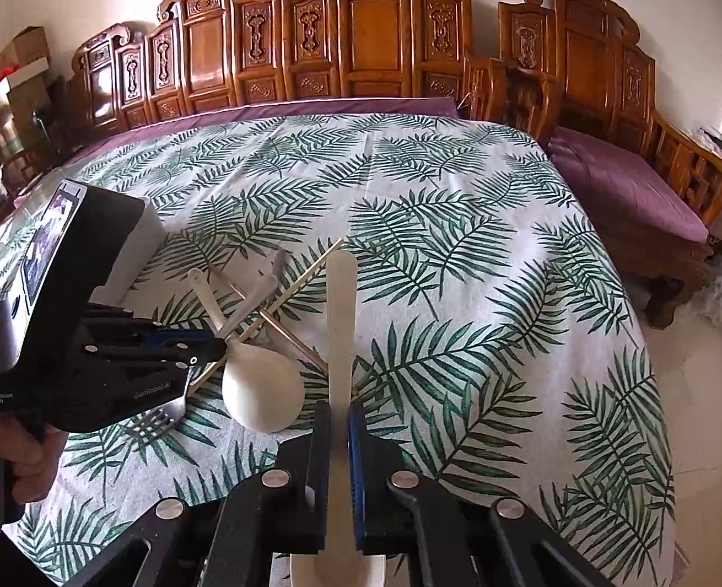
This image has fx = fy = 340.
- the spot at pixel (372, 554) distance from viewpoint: 62 mm
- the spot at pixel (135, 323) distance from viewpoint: 194 mm
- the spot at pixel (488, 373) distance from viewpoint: 229 mm
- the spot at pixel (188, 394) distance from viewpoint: 215 mm
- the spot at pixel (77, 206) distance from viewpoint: 93 mm
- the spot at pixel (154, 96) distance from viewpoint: 1189 mm
